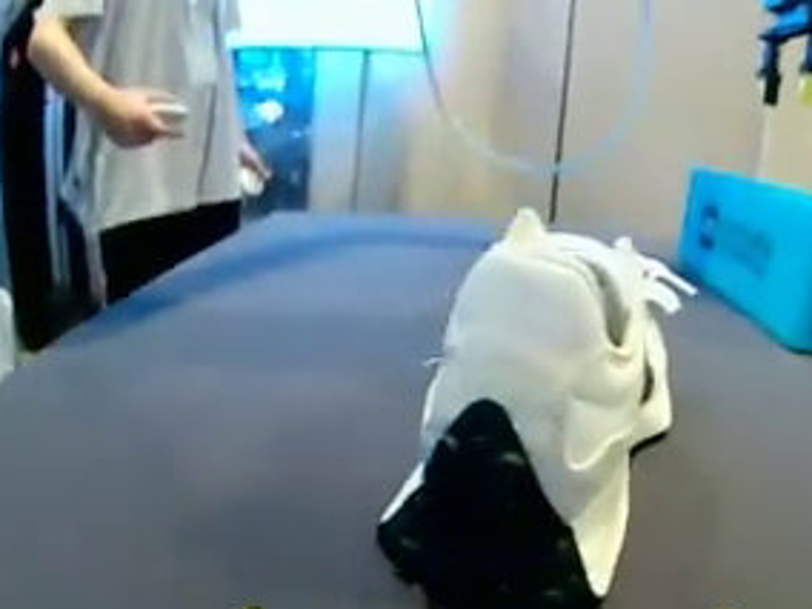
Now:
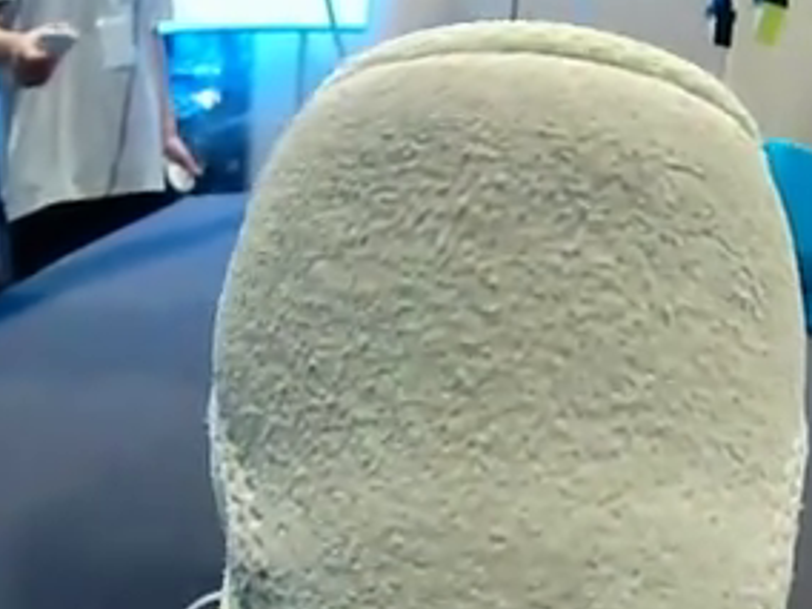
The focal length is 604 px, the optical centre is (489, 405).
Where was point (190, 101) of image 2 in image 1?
[254, 113]
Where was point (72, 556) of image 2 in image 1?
[310, 497]
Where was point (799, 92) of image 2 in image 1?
out of view
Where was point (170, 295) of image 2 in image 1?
[303, 306]
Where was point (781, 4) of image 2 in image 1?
out of view
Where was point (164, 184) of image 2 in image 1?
[240, 192]
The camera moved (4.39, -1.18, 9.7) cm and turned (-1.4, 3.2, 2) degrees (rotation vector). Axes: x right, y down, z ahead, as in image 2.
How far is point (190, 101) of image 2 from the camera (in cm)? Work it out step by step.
In image 1: (254, 113)
Lens distortion: too large to triangulate
Depth by eye ≈ 179.1 cm
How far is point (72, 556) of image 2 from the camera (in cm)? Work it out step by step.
In image 1: (310, 497)
Lens distortion: too large to triangulate
Depth by eye ≈ 16.0 cm
